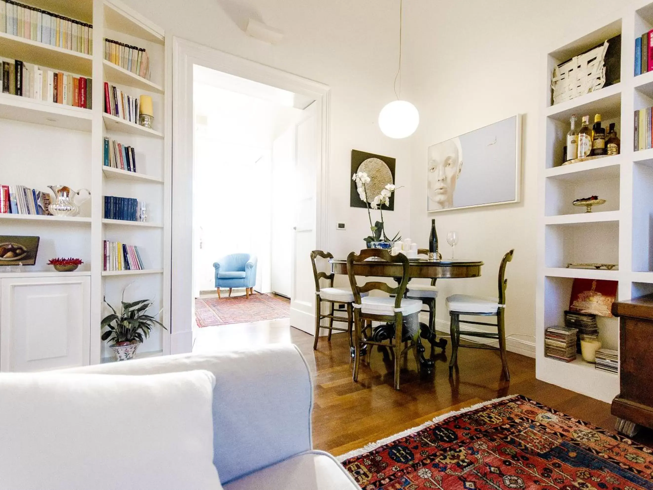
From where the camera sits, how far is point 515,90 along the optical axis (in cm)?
279

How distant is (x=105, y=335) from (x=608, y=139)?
3.65 m

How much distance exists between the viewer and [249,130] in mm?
5836

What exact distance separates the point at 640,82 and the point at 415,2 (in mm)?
2305

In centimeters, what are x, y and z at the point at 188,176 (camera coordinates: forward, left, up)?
(279, 119, 59)

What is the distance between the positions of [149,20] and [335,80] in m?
1.79

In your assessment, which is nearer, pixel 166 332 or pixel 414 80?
pixel 166 332

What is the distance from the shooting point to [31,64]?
219 cm

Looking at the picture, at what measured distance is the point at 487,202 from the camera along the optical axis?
9.87ft

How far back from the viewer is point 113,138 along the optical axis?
8.36 ft

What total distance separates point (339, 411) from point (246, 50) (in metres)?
3.17

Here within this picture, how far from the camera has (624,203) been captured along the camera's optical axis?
1.76m

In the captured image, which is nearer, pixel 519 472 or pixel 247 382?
pixel 247 382

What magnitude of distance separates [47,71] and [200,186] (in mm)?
4360

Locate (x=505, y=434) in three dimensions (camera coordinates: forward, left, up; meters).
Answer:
(1.51, -0.89, -0.94)

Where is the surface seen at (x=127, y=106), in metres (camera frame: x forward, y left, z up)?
(2.45, 1.49, 1.05)

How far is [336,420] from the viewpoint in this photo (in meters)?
1.68

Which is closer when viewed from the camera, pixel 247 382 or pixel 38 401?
pixel 38 401

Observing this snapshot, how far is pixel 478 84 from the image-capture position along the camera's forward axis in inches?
123

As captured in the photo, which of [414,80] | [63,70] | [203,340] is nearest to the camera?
[63,70]

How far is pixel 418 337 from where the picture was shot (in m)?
2.50

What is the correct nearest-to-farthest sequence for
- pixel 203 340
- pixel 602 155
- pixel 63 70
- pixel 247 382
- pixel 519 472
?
pixel 247 382
pixel 519 472
pixel 602 155
pixel 63 70
pixel 203 340

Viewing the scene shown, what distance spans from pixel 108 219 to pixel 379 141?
114 inches
